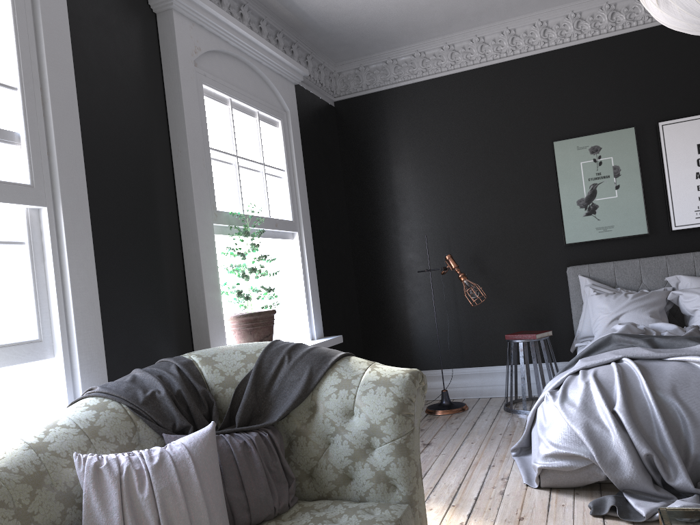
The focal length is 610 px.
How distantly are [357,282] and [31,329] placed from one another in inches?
177

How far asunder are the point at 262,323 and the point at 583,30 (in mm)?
4439

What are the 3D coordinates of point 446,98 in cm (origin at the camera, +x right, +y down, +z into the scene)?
(105, -192, 662)

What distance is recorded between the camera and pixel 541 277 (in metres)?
6.31

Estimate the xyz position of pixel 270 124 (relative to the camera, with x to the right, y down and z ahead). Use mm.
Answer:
(-693, -1310, 5276)

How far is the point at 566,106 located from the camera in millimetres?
6193

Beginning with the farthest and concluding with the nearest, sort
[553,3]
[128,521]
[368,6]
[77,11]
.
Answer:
[553,3], [368,6], [77,11], [128,521]

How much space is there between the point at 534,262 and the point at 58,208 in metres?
4.77

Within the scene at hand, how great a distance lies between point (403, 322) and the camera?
685 centimetres

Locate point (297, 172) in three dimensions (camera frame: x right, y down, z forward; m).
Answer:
(-0.48, -0.93, 5.55)

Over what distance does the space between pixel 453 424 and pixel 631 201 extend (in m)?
2.81

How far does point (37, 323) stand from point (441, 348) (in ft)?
15.2

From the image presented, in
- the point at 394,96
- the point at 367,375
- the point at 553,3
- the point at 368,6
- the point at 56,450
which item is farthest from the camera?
the point at 394,96

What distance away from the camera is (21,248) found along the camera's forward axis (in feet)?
9.27

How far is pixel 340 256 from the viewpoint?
6.69m

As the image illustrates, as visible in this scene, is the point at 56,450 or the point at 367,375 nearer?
the point at 56,450

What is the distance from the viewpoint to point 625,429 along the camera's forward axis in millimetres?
3405

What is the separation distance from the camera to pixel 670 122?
5.82 metres

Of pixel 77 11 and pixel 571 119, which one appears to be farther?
pixel 571 119

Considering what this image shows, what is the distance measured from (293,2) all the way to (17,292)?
147 inches

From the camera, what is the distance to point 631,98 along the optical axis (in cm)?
598

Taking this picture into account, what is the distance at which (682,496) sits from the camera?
3.30 m

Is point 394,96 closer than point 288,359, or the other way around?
point 288,359
